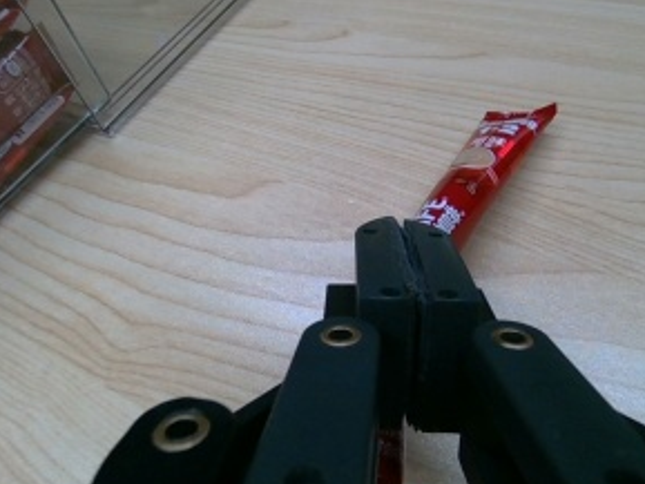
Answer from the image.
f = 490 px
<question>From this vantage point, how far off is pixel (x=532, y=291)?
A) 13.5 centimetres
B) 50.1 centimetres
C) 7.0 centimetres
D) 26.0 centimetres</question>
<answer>A</answer>
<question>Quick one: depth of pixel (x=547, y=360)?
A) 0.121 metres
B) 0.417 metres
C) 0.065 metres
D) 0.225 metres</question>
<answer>C</answer>
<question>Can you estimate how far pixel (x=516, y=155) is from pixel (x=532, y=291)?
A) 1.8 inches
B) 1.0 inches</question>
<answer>A</answer>
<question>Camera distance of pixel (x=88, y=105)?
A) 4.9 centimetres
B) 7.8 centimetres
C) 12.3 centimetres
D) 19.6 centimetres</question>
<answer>D</answer>
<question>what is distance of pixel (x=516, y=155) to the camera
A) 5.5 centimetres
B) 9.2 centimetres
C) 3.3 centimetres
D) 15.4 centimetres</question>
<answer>D</answer>
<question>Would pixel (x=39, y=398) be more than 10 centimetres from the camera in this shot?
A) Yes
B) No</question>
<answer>A</answer>
